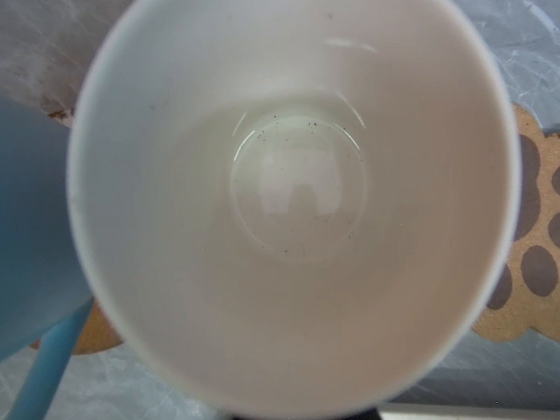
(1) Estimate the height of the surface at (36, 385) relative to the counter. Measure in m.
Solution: 0.047
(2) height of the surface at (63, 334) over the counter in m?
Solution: 0.037
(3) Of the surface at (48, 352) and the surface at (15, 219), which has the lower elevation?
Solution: surface at (48, 352)
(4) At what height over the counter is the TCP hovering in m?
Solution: 0.050
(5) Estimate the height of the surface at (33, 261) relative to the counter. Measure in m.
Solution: 0.079
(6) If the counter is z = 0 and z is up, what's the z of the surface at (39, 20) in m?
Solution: 0.000
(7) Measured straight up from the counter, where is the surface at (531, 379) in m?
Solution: 0.000
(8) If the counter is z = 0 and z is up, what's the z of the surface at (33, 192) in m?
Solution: 0.079
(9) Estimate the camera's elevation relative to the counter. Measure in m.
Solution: 0.148
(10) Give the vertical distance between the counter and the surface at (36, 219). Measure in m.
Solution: 0.079
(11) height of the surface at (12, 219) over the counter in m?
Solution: 0.085
